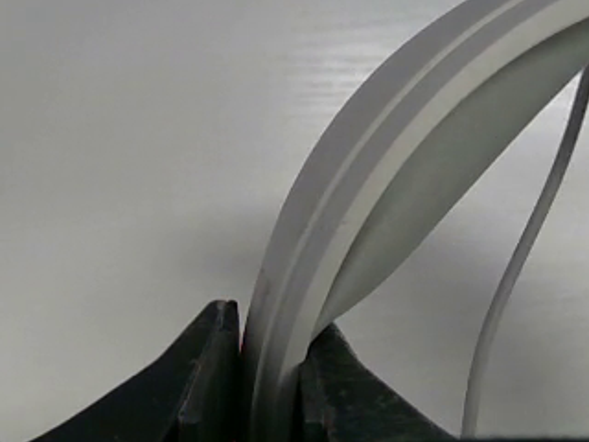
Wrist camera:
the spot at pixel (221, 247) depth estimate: 32.6 cm
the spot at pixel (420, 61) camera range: 12.1 cm
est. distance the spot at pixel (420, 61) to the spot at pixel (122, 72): 23.1 cm
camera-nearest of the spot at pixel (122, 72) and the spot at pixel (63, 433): the spot at pixel (63, 433)
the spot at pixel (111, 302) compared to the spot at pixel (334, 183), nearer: the spot at pixel (334, 183)
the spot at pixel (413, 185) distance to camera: 12.4 cm
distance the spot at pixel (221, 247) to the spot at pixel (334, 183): 21.5 cm
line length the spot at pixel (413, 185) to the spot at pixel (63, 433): 7.0 cm
